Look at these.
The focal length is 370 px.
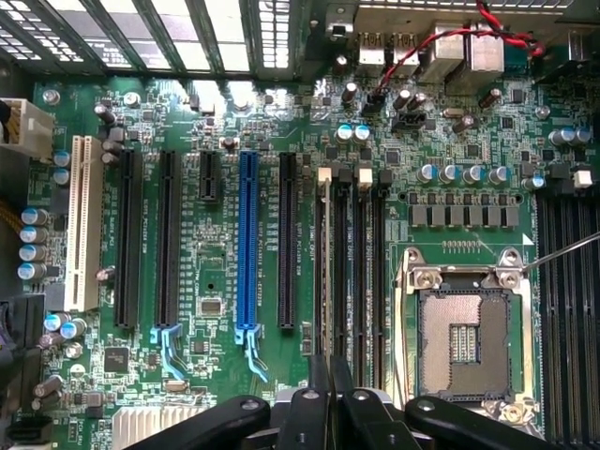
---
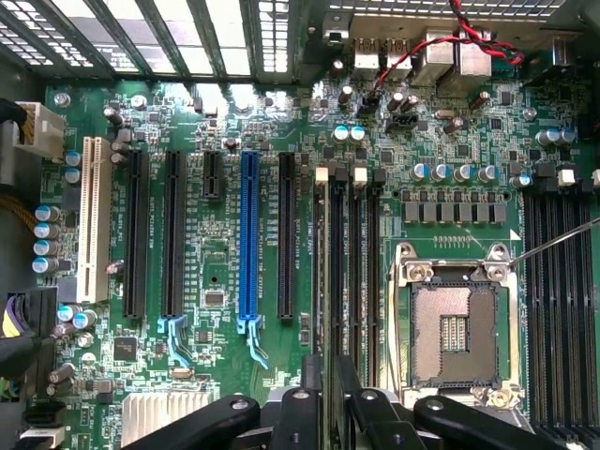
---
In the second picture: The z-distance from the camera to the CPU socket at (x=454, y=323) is 21.0 cm.
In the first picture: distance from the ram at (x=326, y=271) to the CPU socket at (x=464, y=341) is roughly 8.4 cm
